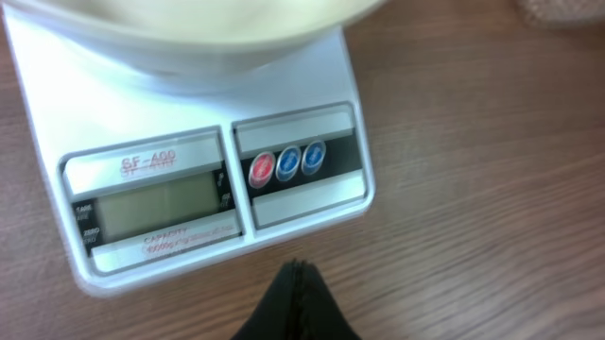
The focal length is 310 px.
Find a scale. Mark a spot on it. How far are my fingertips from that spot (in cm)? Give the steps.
Where the fingertips would meet: at (300, 279), depth ≈ 9.5 cm
Scale: at (194, 178), depth ≈ 14.4 cm
Ahead = object depth - fingertip depth = 14.4 - 9.5 = 4.9 cm
Right of the fingertips ≈ -5.0 cm
Down from the fingertips ≈ -3.0 cm
Distance = √(ahead² + right² + down²) = √(4.9² + (-5.0)² + (-3.0)²) = 7.6 cm
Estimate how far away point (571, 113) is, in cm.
26.3
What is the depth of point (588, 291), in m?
0.248
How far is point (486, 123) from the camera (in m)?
0.231
